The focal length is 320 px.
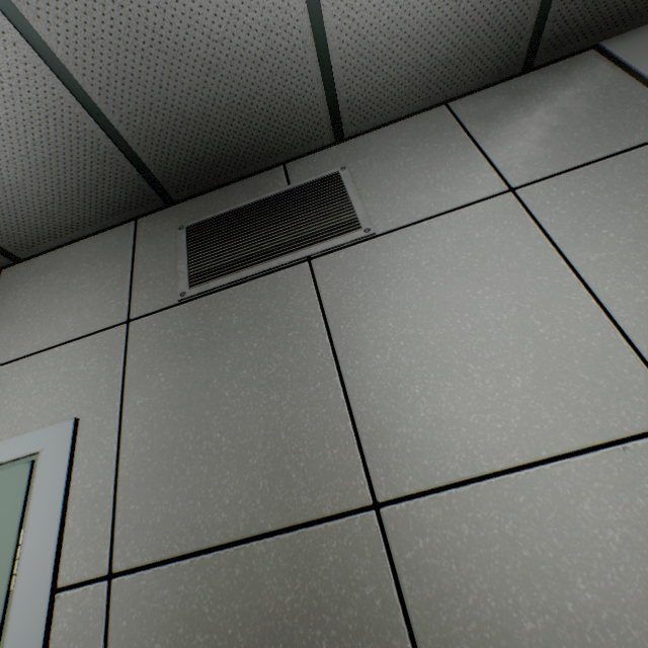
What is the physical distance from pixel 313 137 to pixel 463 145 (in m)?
0.75

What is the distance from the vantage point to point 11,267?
1957 mm

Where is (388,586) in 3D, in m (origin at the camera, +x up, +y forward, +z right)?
(-0.73, 0.90, 0.18)

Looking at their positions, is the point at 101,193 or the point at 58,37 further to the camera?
the point at 101,193

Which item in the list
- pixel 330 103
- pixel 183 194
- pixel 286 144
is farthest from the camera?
pixel 183 194

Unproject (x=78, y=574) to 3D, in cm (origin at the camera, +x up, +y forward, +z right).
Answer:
(-85, 110, -83)

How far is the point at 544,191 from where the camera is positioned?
1347 mm

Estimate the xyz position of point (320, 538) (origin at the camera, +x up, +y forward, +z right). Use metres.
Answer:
(-0.65, 0.99, -0.01)

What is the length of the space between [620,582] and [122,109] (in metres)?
2.32

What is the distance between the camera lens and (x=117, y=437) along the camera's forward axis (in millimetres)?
1294

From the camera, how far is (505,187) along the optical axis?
1399 mm

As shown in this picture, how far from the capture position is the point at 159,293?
62.6 inches

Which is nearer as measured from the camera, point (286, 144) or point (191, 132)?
point (191, 132)

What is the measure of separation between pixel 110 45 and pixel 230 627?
2.02 m

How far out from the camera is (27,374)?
1.55 meters

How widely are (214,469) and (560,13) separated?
8.00 feet

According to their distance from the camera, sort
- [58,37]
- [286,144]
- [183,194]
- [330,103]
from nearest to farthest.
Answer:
1. [58,37]
2. [330,103]
3. [286,144]
4. [183,194]

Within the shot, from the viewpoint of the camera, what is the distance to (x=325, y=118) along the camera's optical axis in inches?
64.2

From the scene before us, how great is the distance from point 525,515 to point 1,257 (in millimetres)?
2779

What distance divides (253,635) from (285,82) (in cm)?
204

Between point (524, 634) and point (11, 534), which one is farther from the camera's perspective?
point (11, 534)

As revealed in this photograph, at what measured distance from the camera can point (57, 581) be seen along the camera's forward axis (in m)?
1.10

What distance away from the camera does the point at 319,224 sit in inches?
60.4
